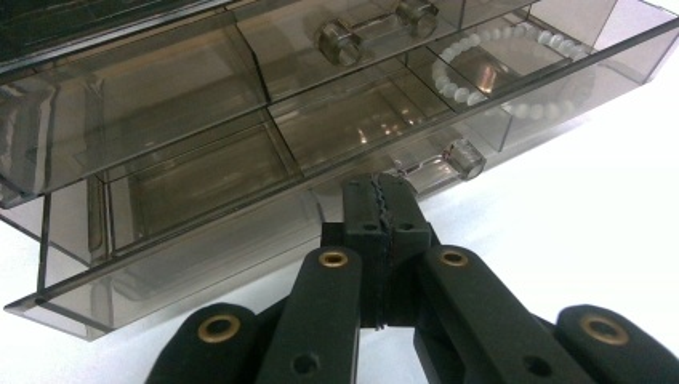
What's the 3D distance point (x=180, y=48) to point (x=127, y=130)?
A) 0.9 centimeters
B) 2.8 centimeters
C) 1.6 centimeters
B
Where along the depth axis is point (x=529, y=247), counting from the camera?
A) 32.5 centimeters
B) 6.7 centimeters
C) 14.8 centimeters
C
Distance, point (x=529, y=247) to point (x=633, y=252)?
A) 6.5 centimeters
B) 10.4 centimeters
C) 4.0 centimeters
C
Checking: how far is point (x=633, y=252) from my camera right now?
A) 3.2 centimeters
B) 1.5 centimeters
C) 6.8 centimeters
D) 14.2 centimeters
D
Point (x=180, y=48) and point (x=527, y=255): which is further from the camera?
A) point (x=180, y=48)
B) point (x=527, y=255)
B
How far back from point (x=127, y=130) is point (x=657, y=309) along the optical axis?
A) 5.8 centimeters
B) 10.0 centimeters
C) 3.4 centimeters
C
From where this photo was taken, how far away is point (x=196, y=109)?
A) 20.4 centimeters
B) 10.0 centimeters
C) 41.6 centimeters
B
